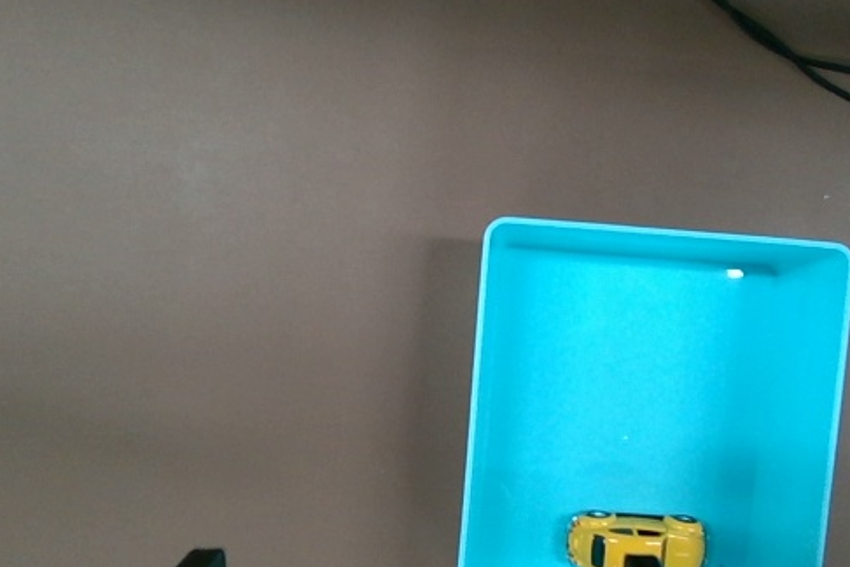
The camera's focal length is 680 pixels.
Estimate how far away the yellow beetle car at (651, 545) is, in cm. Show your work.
Actual size ≈ 10.5 cm
Opposite edges: (567, 542), (703, 548)
Size in the image = √((703 − 567)² + (548 − 542)²) = 136 px
Depth = focal length × actual size ÷ size in the image = 680 × 10.5 ÷ 136 = 52.5 cm
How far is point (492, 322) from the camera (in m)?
0.525
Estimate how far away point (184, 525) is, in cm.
55.8
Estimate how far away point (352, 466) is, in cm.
55.0
